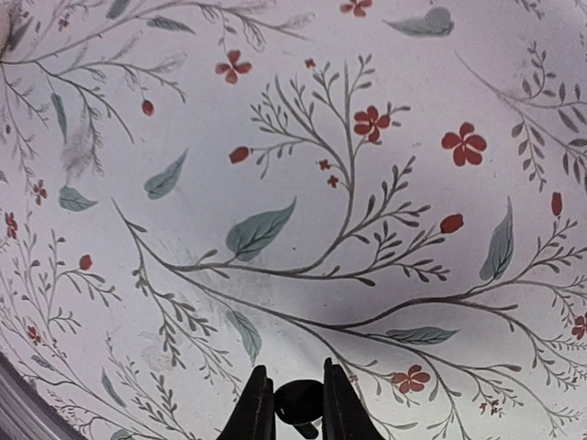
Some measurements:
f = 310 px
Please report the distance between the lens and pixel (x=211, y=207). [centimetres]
11.9 centimetres
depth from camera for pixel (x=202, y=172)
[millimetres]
119 millimetres
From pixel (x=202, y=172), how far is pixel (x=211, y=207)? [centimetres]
1.4 centimetres
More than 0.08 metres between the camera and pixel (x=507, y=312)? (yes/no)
Yes
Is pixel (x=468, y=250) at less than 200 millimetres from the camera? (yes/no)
Yes
